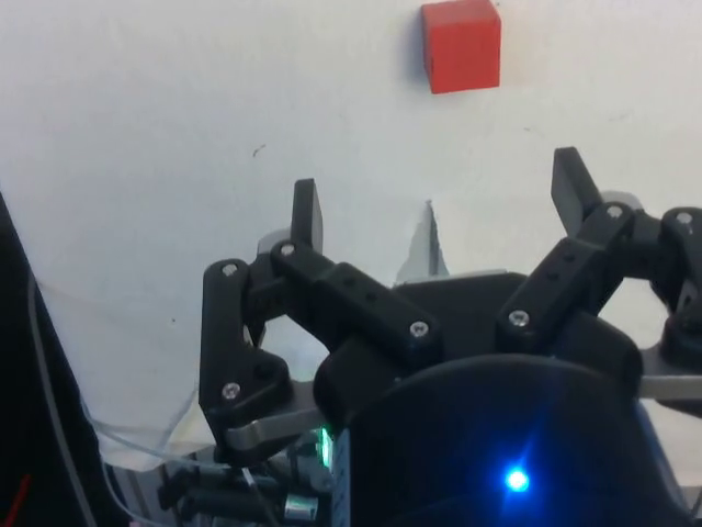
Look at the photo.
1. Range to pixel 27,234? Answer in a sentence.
Its depth is about 61.5 centimetres.
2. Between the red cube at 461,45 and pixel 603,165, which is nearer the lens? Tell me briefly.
The red cube at 461,45, by the look of it.
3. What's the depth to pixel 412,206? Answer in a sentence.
It's roughly 60.0 centimetres from the lens.
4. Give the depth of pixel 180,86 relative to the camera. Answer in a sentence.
That's 53.3 centimetres.
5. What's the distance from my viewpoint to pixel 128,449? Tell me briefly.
Approximately 79.1 centimetres.
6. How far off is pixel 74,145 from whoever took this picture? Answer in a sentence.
Pixel 74,145 sits about 56.3 centimetres away.
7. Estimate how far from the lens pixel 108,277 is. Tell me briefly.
About 64.5 centimetres.
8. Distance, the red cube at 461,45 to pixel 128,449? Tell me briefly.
Around 59.5 centimetres.
